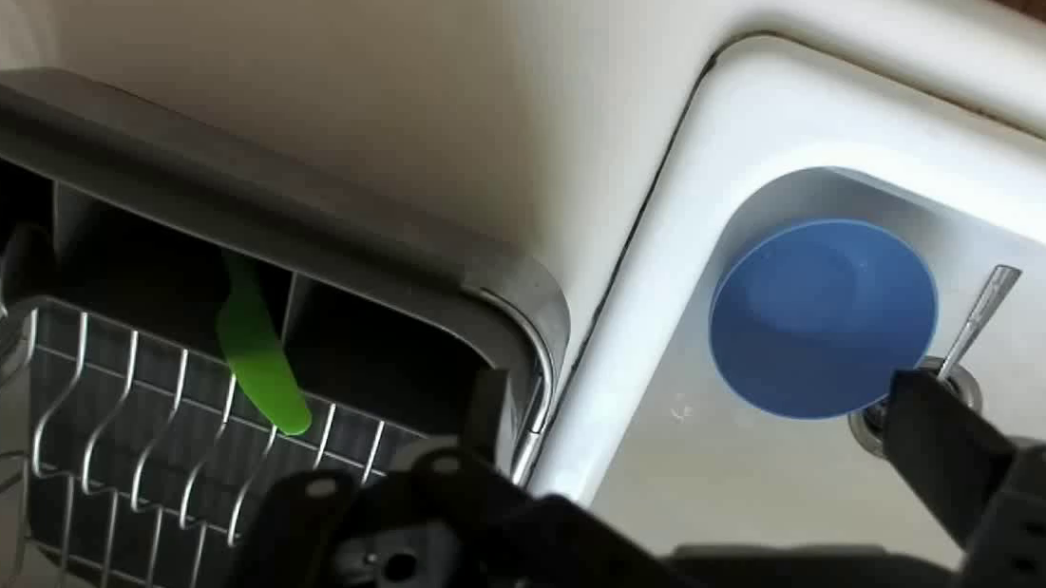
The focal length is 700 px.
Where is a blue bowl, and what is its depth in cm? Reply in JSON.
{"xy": [826, 319], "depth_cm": 60.9}
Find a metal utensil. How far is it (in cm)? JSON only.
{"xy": [981, 319], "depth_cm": 59.1}
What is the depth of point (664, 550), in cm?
72.5
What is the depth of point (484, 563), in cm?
9.6
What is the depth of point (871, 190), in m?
0.56
